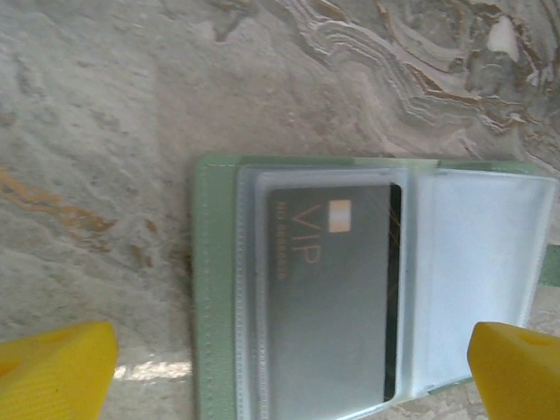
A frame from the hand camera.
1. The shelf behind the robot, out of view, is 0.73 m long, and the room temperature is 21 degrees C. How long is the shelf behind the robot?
The shelf behind the robot is 0.73 m long.
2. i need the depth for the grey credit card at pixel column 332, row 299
12.6 centimeters
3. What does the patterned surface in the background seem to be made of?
Marble or similar stone
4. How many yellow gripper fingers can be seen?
Two
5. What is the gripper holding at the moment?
Nothing
